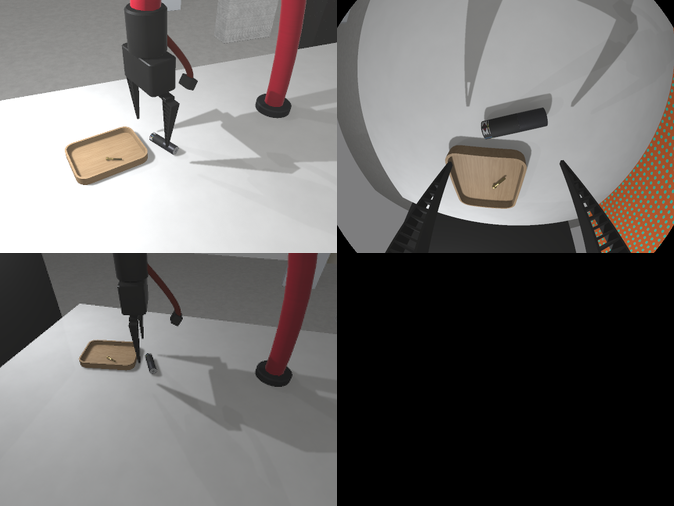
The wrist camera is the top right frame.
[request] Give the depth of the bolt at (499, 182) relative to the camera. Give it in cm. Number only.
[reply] 18.7
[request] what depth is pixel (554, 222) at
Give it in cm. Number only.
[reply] 34.8
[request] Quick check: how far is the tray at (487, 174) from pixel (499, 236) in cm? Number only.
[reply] 42.1
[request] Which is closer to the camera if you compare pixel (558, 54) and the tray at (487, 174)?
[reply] pixel (558, 54)
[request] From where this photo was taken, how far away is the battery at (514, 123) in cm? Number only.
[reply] 12.2
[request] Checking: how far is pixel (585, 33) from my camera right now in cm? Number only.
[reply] 8.9
